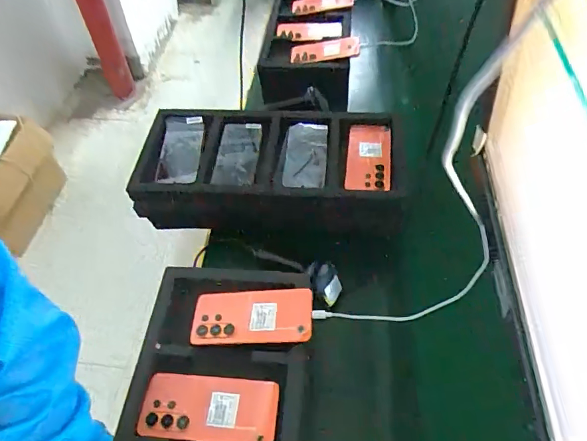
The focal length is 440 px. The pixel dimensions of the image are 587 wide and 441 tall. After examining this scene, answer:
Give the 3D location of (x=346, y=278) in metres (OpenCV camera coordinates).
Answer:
(0.097, 0.106, 0.804)

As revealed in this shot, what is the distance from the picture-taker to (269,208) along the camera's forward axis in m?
0.770

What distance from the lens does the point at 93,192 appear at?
182.7 cm

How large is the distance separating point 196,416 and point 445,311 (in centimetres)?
32.9

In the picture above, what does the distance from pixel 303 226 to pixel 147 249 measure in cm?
124.3

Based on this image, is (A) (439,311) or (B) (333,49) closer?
(A) (439,311)

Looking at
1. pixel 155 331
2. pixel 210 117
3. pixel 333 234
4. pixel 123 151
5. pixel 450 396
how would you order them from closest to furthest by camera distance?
pixel 450 396 < pixel 155 331 < pixel 333 234 < pixel 210 117 < pixel 123 151

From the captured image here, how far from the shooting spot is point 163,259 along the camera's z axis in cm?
186.4

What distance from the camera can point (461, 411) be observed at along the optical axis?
0.476 m

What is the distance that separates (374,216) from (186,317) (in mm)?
354

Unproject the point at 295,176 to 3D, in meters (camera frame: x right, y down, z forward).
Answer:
(0.004, -0.078, 0.780)

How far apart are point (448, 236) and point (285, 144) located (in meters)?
0.334

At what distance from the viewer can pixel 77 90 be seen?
2.051 metres

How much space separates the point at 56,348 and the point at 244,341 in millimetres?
252

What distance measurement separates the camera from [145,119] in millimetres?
2093

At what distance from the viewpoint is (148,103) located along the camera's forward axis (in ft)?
7.519

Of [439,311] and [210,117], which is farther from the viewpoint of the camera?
[210,117]

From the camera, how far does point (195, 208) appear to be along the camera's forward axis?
2.561ft

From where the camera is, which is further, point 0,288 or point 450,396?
point 450,396

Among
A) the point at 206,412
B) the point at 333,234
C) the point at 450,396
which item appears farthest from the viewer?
the point at 333,234

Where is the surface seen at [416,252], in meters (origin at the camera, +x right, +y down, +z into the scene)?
(0.216, 0.056, 0.772)

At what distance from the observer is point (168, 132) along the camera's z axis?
833 mm

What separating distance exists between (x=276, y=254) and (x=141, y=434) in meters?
0.370
